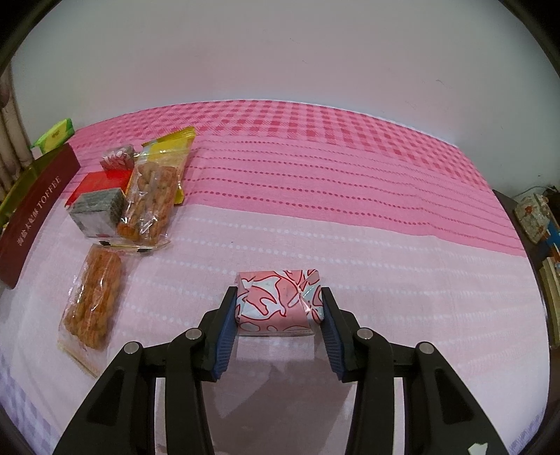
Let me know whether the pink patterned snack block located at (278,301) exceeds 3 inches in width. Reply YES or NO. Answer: NO
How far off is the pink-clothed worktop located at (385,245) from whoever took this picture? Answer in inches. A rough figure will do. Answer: Relative to the camera, the pink-clothed worktop located at (385,245) sits at a depth of 6 inches.
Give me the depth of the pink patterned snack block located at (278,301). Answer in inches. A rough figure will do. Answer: Measured from the camera, the pink patterned snack block located at (278,301) is 4 inches away.
